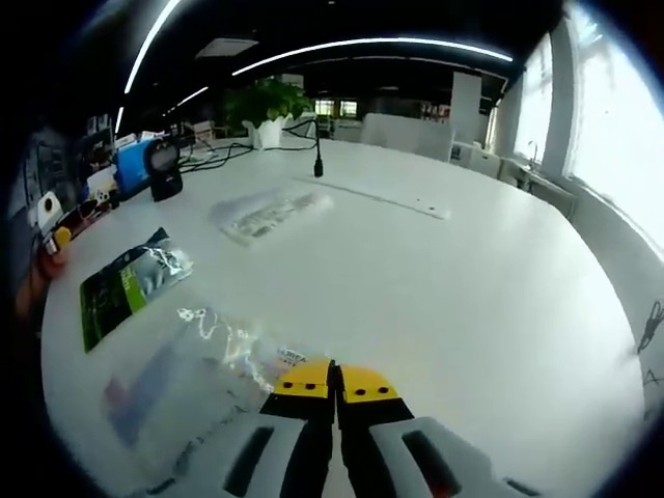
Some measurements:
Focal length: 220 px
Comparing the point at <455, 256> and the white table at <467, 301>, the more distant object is the point at <455, 256>.
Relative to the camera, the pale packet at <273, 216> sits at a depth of 27.2cm.
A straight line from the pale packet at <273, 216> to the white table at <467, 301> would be 24.3cm long.
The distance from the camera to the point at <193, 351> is 11.4cm.
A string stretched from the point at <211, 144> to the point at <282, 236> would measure 128.9cm.
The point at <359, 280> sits 18.6cm from the camera.
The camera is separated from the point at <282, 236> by 23.7cm.
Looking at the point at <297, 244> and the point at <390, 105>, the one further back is the point at <390, 105>.
